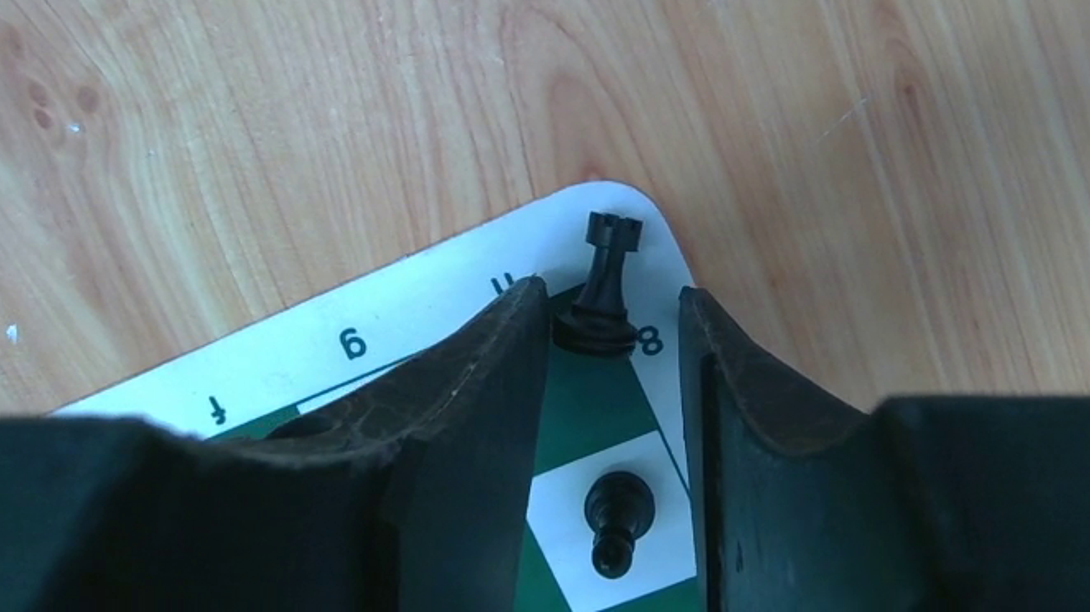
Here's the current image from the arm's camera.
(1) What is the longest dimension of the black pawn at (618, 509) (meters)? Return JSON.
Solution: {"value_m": 0.021}
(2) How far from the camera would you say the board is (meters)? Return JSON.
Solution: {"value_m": 0.157}
